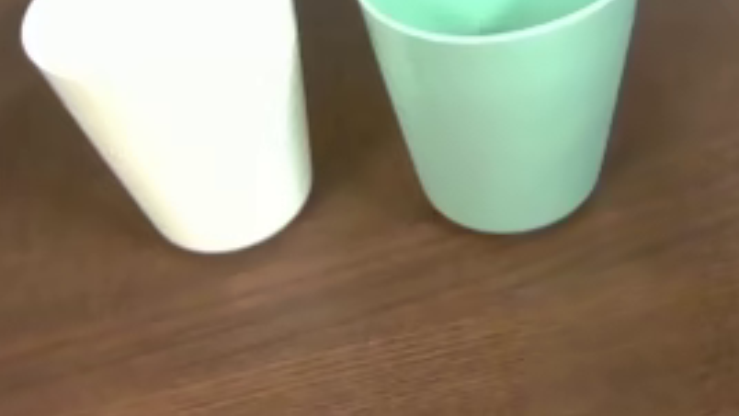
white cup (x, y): <186, 81>
